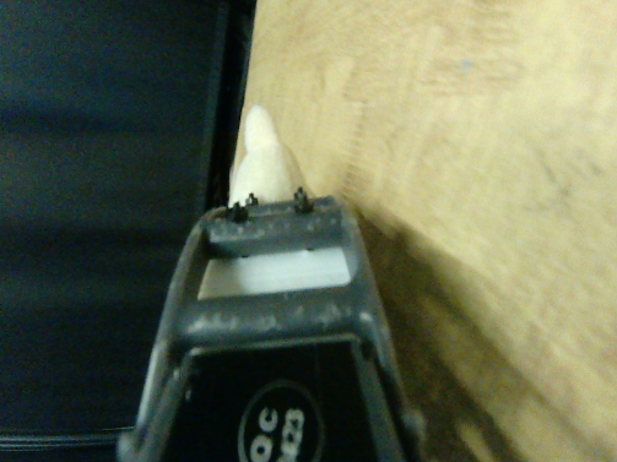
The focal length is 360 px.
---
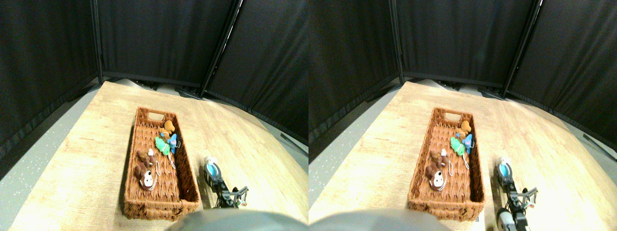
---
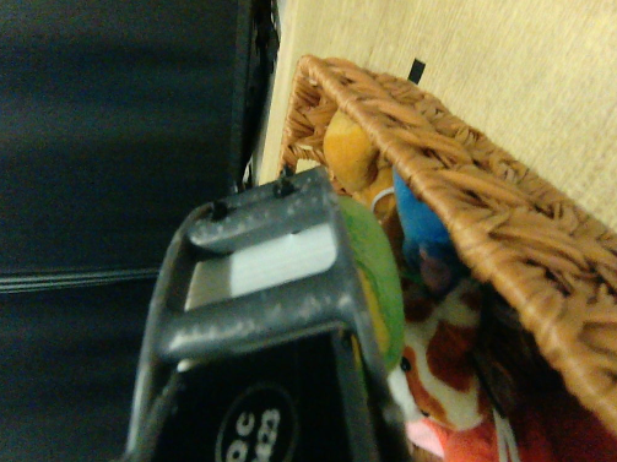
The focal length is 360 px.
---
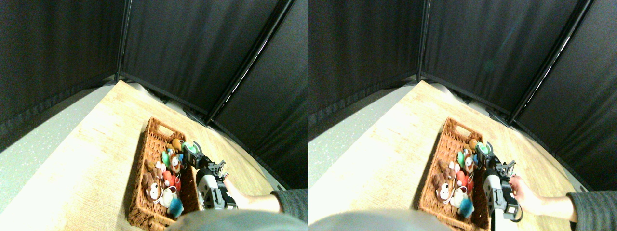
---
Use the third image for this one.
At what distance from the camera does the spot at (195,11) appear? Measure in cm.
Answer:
42.4 cm
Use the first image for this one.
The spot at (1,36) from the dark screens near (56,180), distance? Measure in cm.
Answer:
20.8 cm
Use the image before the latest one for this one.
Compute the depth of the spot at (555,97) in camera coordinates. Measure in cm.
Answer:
14.2 cm
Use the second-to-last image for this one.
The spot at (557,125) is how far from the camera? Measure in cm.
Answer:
14.2 cm
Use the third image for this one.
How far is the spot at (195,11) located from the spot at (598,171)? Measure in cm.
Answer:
45.9 cm
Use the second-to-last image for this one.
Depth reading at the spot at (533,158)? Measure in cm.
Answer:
15.4 cm
